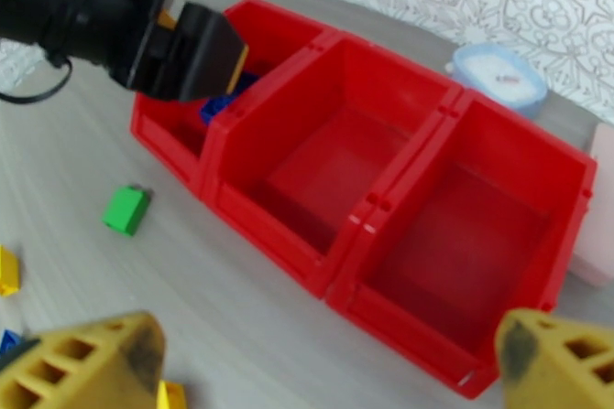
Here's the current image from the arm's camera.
### Which side of the frame should the arm head for if it wants to avoid the pink rounded case at x=609, y=204: right or left?
Left

### Which side of the image centre is crowded by the lone green brick at x=126, y=209, right or left?
Left

